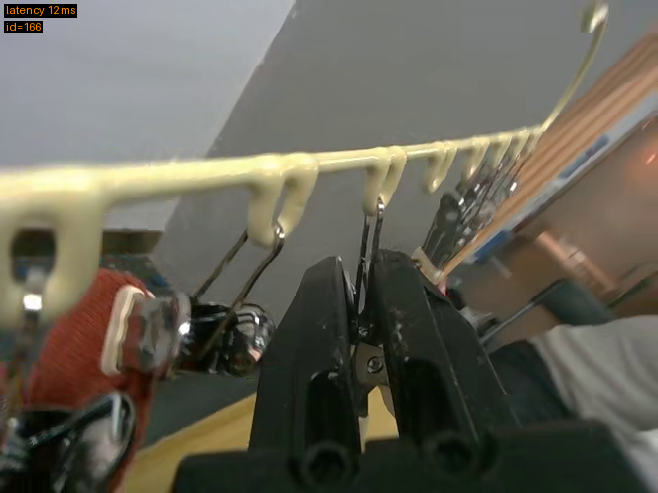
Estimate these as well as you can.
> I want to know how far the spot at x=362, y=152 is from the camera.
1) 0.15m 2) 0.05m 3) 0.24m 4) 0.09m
4
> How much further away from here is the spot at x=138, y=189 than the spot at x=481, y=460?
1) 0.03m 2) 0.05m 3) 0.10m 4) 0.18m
2
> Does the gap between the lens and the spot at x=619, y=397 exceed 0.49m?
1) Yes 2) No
1
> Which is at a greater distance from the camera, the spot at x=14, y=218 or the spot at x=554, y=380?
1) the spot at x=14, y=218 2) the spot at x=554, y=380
2
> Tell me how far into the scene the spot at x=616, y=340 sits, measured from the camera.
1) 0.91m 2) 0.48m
1
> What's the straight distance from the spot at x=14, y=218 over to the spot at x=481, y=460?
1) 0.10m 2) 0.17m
1
